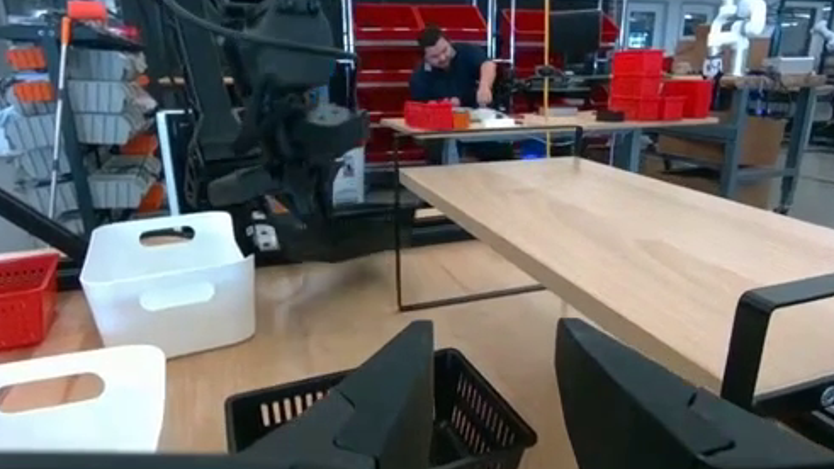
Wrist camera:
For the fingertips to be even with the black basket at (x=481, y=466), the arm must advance 13.4 cm.
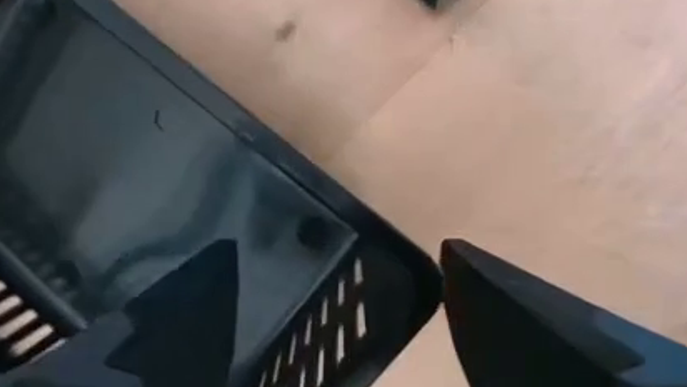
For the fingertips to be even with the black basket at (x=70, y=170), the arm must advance 6.2 cm.
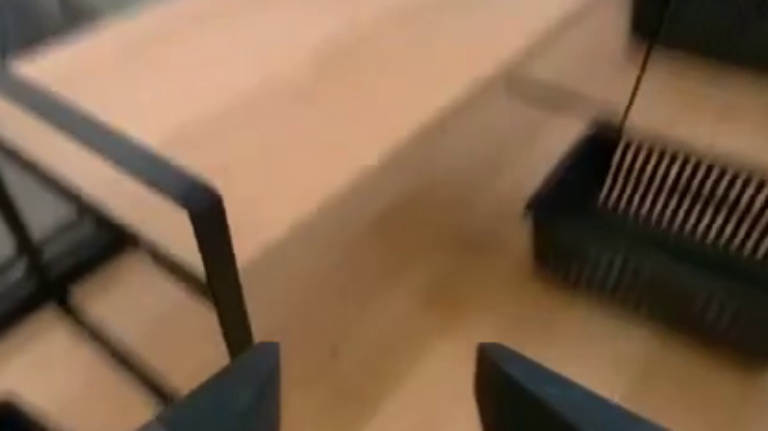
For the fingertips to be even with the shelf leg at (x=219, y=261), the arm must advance 5.9 cm.
